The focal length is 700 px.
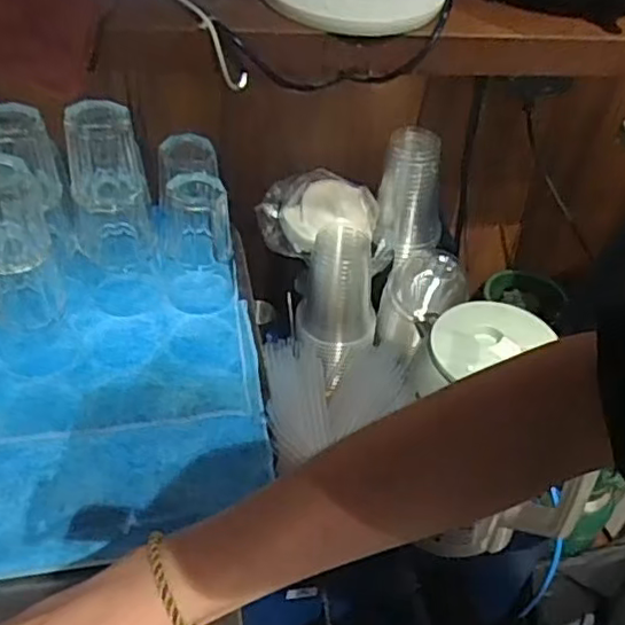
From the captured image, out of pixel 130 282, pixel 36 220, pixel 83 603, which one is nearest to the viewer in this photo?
pixel 83 603

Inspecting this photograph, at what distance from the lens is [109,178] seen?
73.6 cm

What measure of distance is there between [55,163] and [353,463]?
534 millimetres

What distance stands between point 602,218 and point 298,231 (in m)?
0.47

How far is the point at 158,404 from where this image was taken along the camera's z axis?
704 mm

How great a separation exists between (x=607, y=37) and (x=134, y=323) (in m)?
0.55

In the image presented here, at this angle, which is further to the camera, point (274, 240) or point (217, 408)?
point (274, 240)

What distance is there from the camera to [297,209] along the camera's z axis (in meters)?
0.88

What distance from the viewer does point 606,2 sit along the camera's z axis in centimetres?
62.6

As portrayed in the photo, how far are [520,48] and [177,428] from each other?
46.7 centimetres

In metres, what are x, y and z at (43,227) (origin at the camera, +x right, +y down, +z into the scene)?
(-0.248, -0.077, 0.668)

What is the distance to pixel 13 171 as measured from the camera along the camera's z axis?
24.07 inches

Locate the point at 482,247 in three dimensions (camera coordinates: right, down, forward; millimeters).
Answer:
(258, -97, 1054)

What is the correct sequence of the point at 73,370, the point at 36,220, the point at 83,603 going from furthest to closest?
the point at 73,370
the point at 36,220
the point at 83,603

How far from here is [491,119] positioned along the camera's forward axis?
2.861ft

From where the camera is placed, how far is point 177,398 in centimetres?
71.2

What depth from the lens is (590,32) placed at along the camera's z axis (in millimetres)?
616

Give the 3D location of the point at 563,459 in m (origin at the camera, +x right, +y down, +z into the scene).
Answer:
(0.112, 0.066, 0.300)

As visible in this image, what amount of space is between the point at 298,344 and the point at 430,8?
0.34 metres

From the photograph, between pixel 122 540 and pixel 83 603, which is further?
pixel 122 540

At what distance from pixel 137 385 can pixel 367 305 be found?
0.923ft

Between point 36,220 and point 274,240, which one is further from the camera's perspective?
point 274,240

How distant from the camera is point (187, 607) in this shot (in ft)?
0.89
